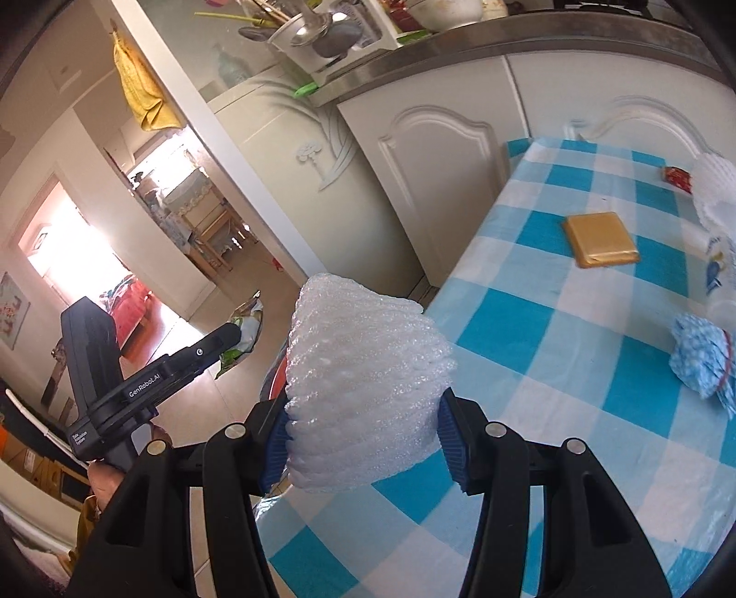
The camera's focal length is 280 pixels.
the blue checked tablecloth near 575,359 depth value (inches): 6
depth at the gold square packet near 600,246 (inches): 7
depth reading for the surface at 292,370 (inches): 4
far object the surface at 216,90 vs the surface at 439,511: surface at 216,90
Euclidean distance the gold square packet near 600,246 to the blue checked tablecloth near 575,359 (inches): 4
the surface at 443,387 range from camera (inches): 4
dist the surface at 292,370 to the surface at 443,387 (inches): 2
